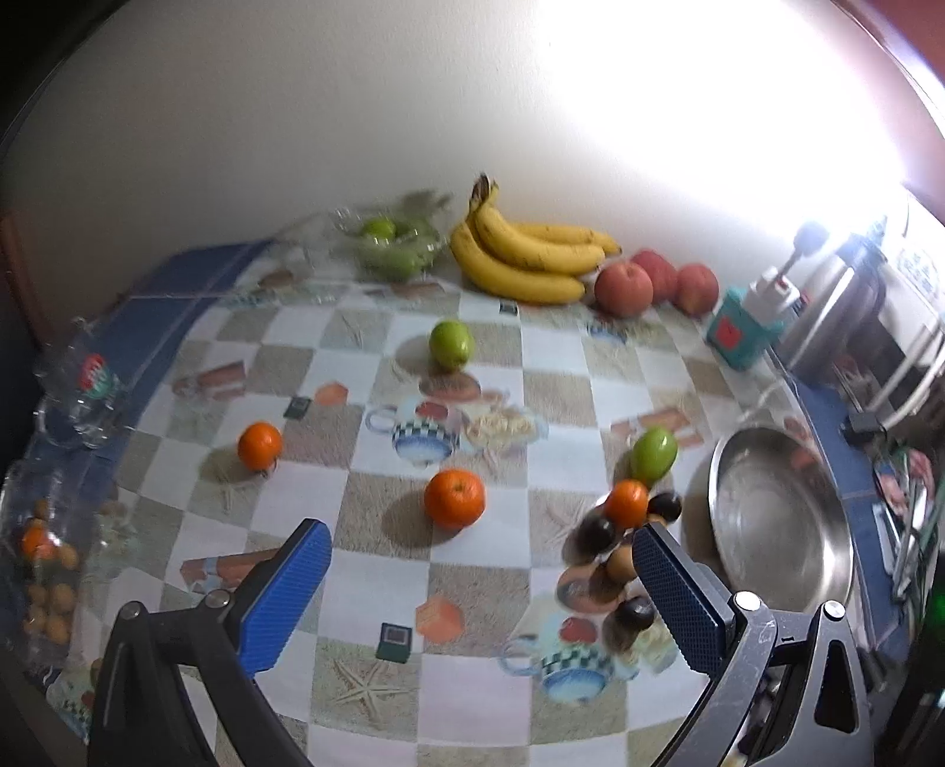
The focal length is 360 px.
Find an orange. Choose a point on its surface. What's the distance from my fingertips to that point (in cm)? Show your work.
Where the fingertips would meet: at (478, 510), depth ≈ 13.1 cm
Orange: at (454, 496), depth ≈ 22.1 cm
Ahead = object depth − fingertip depth = 22.1 − 13.1 = 9.0 cm
Right of the fingertips ≈ -1.5 cm
Down from the fingertips ≈ 1.5 cm
Distance = √(ahead² + right² + down²) = √(9.0² + (-1.5)² + 1.5²) = 9.2 cm
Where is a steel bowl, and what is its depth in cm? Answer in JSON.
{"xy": [775, 510], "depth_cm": 27.1}
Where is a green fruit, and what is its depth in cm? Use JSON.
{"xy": [654, 451], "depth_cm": 26.0}
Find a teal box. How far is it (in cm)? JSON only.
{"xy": [736, 334], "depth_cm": 37.6}
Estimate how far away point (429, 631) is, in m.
0.194
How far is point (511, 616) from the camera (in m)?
0.206
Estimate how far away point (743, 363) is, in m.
0.392
